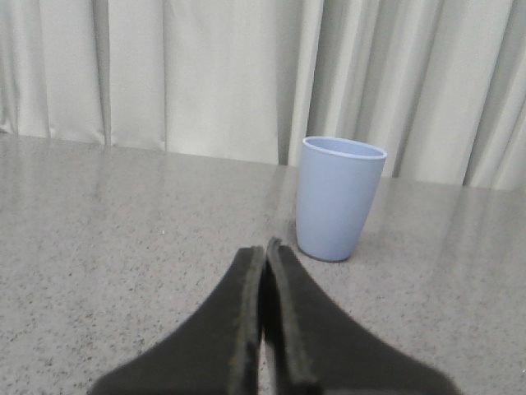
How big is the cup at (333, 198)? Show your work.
True span: about 12.5 cm
Opposite edges: (320, 259), (346, 139)
Span in the image = sqrt((346 - 320)^2 + (259 - 139)^2) = 123 px
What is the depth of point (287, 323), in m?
0.08
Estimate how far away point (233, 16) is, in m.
0.61
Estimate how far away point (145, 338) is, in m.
0.25
